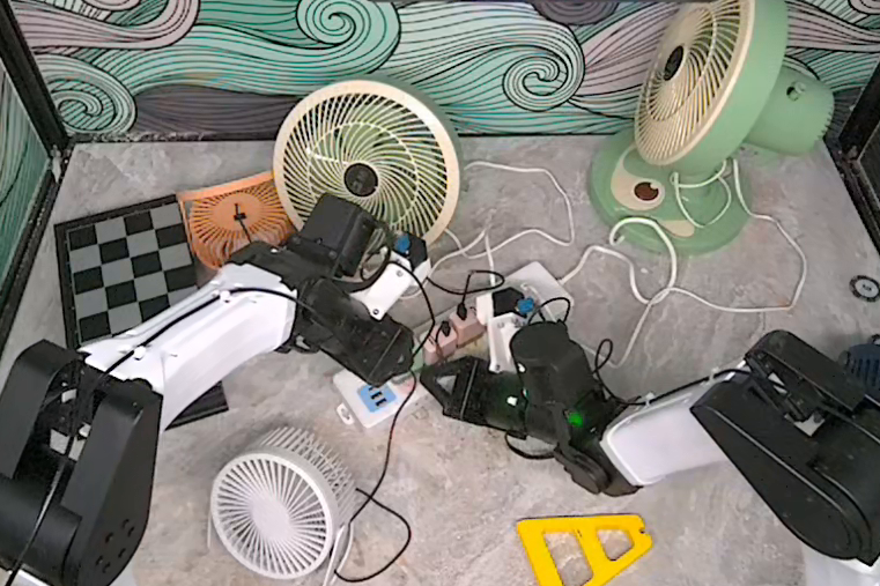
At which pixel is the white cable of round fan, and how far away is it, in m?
(487, 244), 1.098 m
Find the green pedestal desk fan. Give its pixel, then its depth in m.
(717, 96), 0.880 m
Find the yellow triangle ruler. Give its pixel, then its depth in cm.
(603, 570), 83.3 cm
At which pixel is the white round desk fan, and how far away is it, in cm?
(278, 511), 78.7 cm
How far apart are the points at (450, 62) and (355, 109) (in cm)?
24.7
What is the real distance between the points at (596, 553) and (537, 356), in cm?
24.0
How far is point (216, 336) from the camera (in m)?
0.573
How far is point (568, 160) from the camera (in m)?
1.218
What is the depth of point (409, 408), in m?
0.943
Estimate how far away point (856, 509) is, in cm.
49.9
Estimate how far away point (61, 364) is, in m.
0.497
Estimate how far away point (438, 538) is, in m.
0.869
